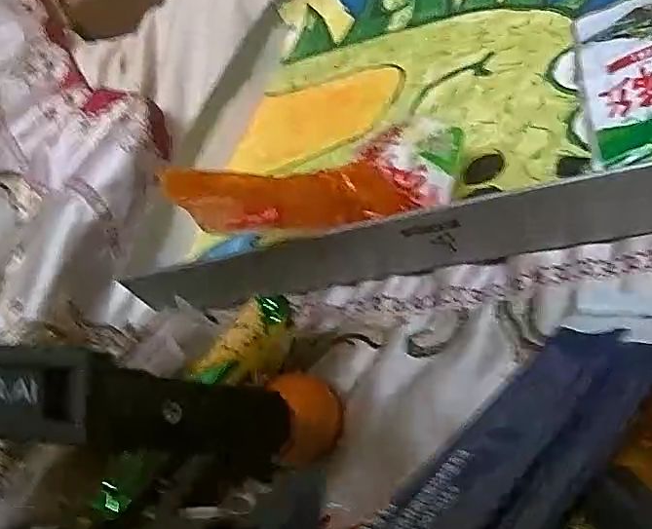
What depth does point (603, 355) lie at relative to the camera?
6.67 inches

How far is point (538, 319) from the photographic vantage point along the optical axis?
241 mm

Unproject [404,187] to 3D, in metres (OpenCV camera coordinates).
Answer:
(0.034, -0.033, 0.313)

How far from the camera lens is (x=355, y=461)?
0.785ft

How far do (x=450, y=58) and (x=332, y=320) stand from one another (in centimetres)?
17.1

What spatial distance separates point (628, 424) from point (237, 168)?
33.0cm

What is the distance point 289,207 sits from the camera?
0.285 metres

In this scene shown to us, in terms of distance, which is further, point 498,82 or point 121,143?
point 121,143

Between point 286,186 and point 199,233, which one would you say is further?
point 199,233

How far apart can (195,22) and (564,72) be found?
29.8 cm

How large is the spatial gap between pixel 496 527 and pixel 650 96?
20.0 centimetres

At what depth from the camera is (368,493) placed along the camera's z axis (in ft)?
0.745

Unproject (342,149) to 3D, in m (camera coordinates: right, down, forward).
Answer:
(0.008, -0.061, 0.384)

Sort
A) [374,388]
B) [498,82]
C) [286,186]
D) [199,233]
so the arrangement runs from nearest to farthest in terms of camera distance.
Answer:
[374,388] < [286,186] < [498,82] < [199,233]

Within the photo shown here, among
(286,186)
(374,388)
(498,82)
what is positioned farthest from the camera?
(498,82)

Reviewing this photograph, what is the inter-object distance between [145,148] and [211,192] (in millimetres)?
175

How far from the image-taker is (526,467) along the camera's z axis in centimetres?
13.3

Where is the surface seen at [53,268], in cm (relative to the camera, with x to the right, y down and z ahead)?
(-14.9, 0.0, 37.7)

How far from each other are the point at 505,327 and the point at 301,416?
0.077 metres

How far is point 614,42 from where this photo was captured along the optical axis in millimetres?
298

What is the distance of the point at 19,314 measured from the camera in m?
0.363

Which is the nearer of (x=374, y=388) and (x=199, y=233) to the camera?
(x=374, y=388)

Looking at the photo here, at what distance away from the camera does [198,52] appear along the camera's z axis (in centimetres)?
49.9
